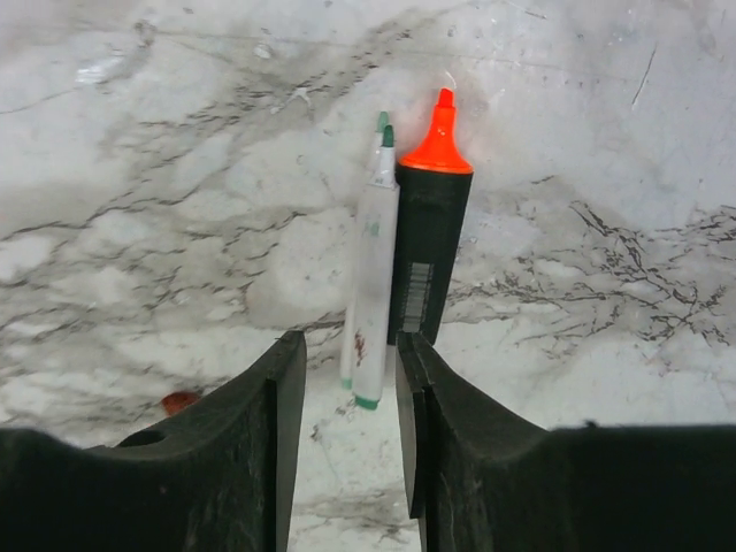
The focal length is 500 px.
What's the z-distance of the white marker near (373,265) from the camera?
0.188 meters

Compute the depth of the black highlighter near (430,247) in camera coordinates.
0.185 meters

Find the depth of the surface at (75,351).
0.220 meters

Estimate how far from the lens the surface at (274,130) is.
0.185 meters

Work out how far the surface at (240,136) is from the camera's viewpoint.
0.186 meters

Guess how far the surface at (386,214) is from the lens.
0.182 meters

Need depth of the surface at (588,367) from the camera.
0.219 meters

